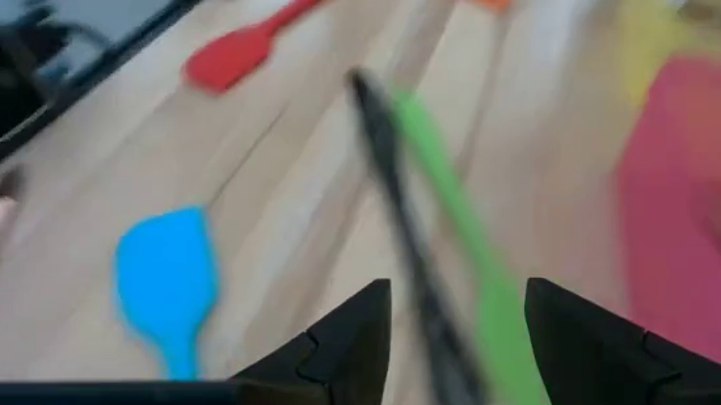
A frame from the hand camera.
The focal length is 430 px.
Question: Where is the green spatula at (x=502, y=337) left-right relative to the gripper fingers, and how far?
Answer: Right by 2.7 centimetres

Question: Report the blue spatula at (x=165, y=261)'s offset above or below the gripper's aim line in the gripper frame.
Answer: Down by 2.7 centimetres

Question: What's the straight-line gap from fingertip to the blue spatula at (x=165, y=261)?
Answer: 14.6 centimetres

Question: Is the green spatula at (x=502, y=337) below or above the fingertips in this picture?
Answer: Below

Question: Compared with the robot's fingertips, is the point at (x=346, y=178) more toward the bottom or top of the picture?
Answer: Top

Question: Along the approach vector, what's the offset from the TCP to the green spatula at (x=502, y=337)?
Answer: 5.8 centimetres

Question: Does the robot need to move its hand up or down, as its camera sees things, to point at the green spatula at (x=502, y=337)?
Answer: Down

